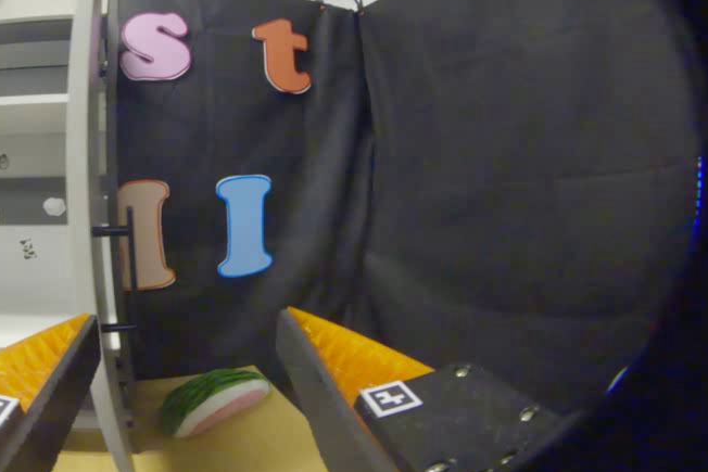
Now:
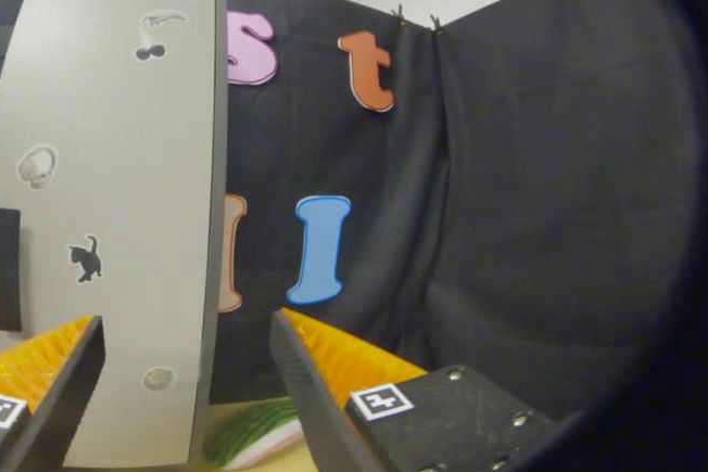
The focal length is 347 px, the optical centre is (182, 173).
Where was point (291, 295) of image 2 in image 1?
[222, 269]
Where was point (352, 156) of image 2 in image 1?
[270, 137]
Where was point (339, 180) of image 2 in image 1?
[257, 160]
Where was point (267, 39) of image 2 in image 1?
[181, 36]
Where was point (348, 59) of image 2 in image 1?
[262, 47]
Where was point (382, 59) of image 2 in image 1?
[299, 43]
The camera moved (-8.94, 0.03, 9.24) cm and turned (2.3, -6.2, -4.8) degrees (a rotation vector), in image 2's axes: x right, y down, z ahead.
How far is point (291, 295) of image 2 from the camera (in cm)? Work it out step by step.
Same point in image 1: (222, 269)
Lens distortion: too large to triangulate
Depth ≈ 79.3 cm
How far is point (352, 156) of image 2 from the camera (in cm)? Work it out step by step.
Same point in image 1: (270, 137)
Lens distortion: too large to triangulate
Depth ≈ 84.1 cm
